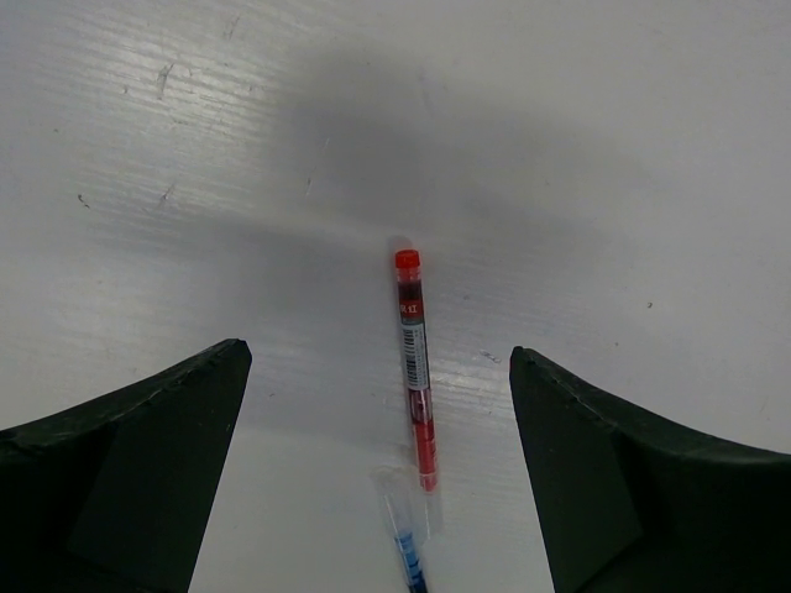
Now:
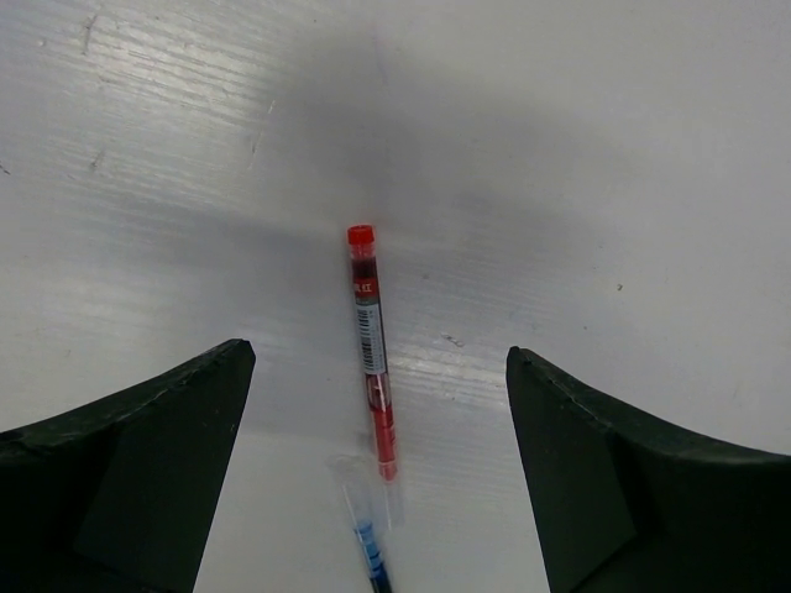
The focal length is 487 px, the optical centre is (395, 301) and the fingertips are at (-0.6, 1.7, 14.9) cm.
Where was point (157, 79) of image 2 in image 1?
[224, 119]
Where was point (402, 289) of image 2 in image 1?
[444, 309]
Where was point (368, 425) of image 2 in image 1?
[411, 438]
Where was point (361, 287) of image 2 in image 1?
[407, 308]
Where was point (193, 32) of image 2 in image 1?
[257, 77]
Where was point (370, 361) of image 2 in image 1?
[414, 377]
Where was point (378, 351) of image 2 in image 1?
[422, 368]
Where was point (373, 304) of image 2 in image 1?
[418, 324]
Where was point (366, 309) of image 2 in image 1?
[411, 328]
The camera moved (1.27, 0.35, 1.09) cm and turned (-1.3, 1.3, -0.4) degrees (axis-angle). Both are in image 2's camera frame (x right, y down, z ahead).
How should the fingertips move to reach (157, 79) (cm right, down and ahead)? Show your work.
In image 1: (224, 119)
Lens distortion: small
Corrected for the turn = (224, 119) rotated by (1.3, -1.3, 0.4) degrees = (211, 103)
Parallax in x = 211 − 157 = 54 px
Pixels from centre = 211 − 395 = -184 px
Depth = (focal length × move right − pixels from centre × move ahead) / parallax = (487 × 1.27 − (-184) × 1.09) / 54 = (618.49 − (-200.56)) / 54 = 819.05 / 54 = 15.2 cm
Right of the camera = (x − centre x) × depth / focal length = (157 − 395) × 15.2 / 487 = -7.4 cm
Down from the camera = (y − centre y) × depth / focal length = (79 − 301) × 15.2 / 487 = -6.9 cm
Offset = (right, down, depth) − fingertips = (-7.4, -6.9, 15.2) − (-0.6, 1.7, 14.9) = (-6.8, -8.6, 0.3) cm
Between the fingers? no
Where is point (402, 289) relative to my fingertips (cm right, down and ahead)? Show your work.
In image 1: (444, 309)
Lens distortion: small
Corrected for the turn = (444, 309) rotated by (1.3, -1.3, 0.4) degrees = (433, 298)
Parallax in x = 433 − 402 = 31 px
Pixels from centre = 433 − 395 = 38 px
Depth = (focal length × move right − pixels from centre × move ahead) / parallax = (487 × 1.27 − 38 × 1.09) / 31 = (618.49 − 41.42) / 31 = 577.07 / 31 = 18.6 cm
Right of the camera = (x − centre x) × depth / focal length = (402 − 395) × 18.6 / 487 = 0.3 cm
Down from the camera = (y − centre y) × depth / focal length = (289 − 301) × 18.6 / 487 = -0.5 cm
Offset = (right, down, depth) − fingertips = (0.3, -0.5, 18.6) − (-0.6, 1.7, 14.9) = (0.9, -2.2, 3.7) cm
Between the fingers? no
